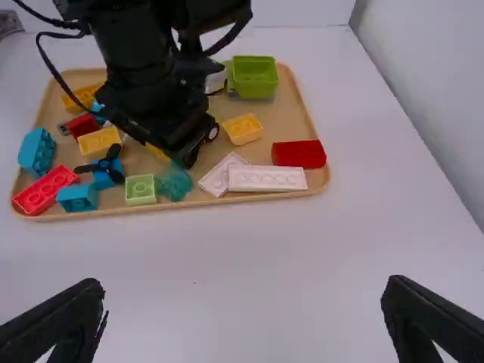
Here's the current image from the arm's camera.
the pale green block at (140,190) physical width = 0.033 m.
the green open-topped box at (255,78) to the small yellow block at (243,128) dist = 0.113 m.
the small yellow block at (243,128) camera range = 0.398 m.
